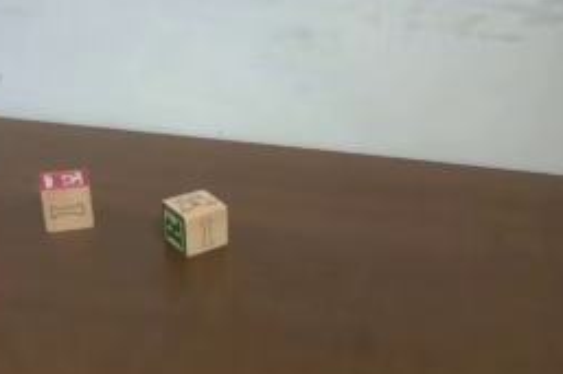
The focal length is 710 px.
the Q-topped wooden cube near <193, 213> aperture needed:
1.6 in
